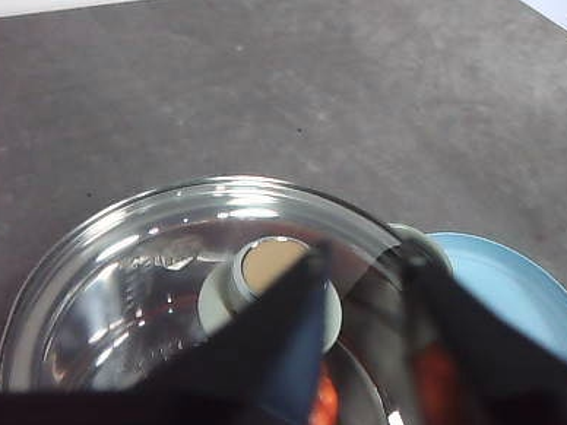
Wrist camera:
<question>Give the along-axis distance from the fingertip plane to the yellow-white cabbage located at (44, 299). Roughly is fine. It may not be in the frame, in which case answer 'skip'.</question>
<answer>skip</answer>
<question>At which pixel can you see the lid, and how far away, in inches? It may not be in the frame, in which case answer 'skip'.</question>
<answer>(151, 281), 16 in</answer>
